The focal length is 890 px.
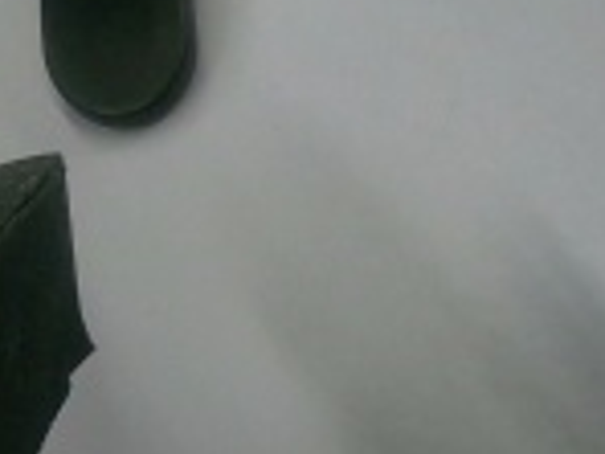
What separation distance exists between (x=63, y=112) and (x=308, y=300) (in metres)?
0.06

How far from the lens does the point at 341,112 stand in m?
0.14

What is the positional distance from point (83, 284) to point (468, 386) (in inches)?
2.45

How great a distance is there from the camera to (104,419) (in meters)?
0.13

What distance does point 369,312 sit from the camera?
0.13 meters

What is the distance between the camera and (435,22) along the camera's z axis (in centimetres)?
14.7

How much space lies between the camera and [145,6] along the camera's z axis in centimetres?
14.9

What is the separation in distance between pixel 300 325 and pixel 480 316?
0.087ft

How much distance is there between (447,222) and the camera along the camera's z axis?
0.13 meters

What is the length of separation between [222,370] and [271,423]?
11mm

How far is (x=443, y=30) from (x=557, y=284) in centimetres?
4.7

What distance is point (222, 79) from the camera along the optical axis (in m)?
0.15

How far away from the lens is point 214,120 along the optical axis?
148mm

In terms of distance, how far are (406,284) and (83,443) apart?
5.4cm

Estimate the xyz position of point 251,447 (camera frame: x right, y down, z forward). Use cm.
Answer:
(-0.7, 3.2, 12.8)

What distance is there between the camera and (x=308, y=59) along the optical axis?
14.9 centimetres

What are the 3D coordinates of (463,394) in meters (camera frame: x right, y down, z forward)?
(0.023, 0.024, 0.125)

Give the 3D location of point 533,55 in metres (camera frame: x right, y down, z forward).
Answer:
(0.037, -0.027, 0.141)
